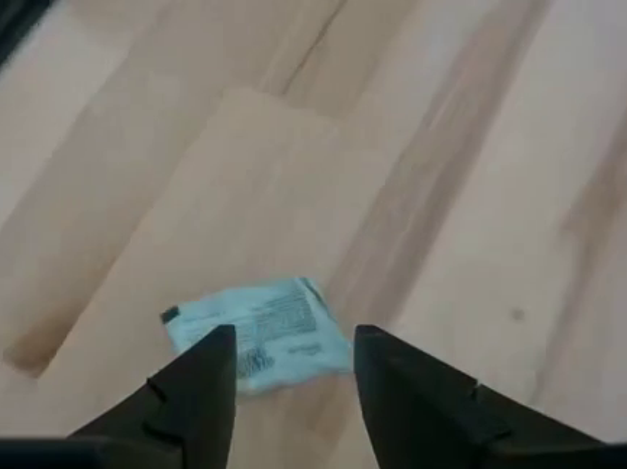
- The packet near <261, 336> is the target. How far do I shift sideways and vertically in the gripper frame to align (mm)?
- left: 6 mm, down: 20 mm
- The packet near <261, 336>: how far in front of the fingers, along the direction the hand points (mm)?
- 39 mm
